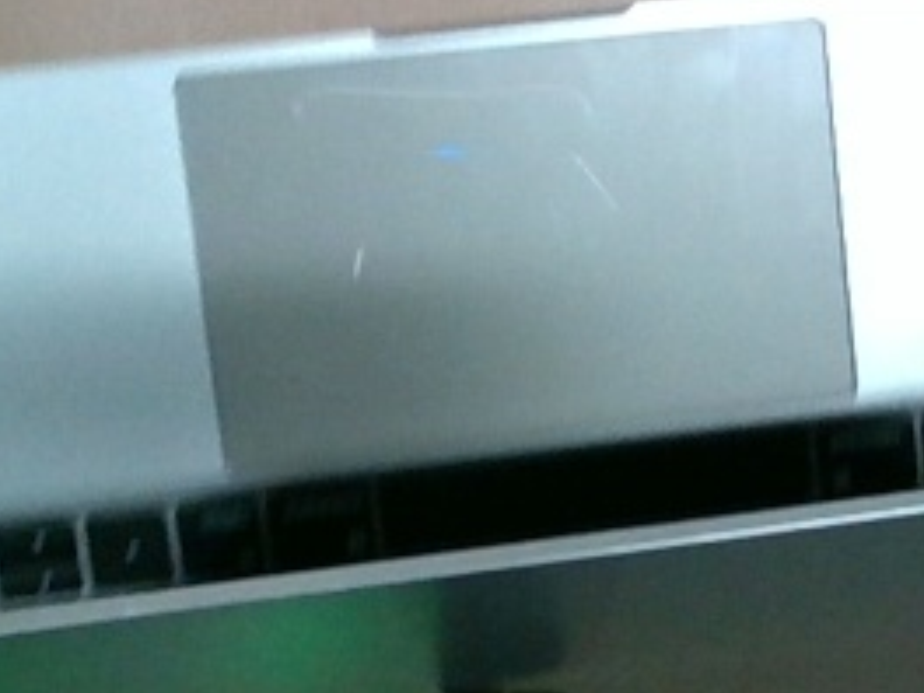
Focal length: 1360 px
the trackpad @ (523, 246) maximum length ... 0.134 m
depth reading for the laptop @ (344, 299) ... 0.282 m
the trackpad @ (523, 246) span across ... 0.083 m
